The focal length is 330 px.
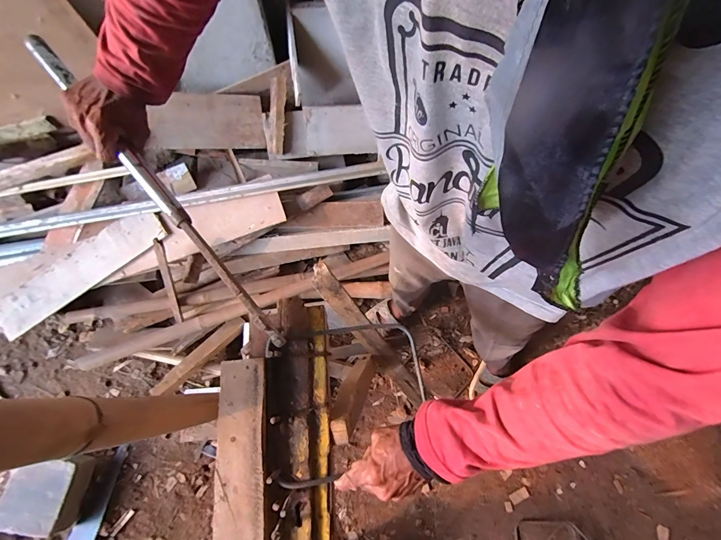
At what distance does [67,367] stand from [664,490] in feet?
7.553

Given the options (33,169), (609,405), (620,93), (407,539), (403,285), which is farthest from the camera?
(33,169)

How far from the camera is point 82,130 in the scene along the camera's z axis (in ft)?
1.468

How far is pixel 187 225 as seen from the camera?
464mm

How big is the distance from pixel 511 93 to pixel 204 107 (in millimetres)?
1395

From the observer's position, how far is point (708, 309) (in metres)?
0.192

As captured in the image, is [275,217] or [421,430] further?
[275,217]

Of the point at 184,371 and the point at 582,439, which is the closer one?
the point at 582,439

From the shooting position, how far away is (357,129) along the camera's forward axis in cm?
128.6

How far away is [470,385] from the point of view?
1.268 m

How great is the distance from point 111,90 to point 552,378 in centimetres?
63.1

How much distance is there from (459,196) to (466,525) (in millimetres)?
1240

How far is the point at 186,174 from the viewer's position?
1.324 metres

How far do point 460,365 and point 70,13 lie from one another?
5.859ft

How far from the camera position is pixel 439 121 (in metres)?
0.254

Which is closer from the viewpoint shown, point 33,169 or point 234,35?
point 234,35

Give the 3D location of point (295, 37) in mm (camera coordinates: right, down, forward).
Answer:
(-232, -832, 1187)

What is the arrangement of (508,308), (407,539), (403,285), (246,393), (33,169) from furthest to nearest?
1. (33,169)
2. (407,539)
3. (403,285)
4. (508,308)
5. (246,393)

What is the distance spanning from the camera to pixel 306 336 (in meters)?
0.490

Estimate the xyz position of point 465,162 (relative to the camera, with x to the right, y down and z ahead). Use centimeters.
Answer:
(9.2, -9.5, 29.2)

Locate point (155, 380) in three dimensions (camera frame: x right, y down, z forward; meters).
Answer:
(-0.792, 0.426, 1.283)

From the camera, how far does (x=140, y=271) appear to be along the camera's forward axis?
4.093 feet

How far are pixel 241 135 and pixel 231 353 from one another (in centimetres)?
85.6
